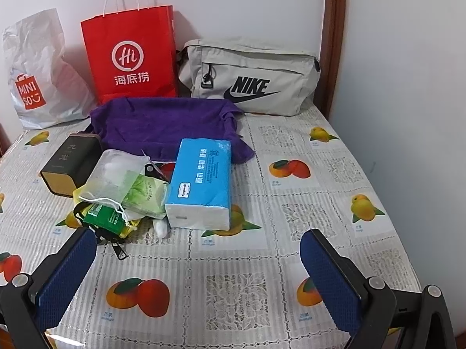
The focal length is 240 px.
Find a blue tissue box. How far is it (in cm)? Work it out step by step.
Location: (198, 199)
Opposite edges: (170, 183), (229, 184)
Apparent size = sqrt((229 - 170)**2 + (184 - 183)**2) = 59 px
True size ~ 8.6 cm
Distance from the camera = focal length * true size / apparent size = 240 * 8.6 / 59 = 35.0 cm
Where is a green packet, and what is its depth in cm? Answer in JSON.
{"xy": [103, 216], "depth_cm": 31.2}
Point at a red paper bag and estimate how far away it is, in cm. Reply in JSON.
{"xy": [131, 46], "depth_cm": 55.5}
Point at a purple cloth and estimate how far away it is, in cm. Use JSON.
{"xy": [150, 126], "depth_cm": 57.6}
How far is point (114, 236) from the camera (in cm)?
30.9
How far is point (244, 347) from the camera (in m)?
0.214
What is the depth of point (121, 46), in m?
0.551
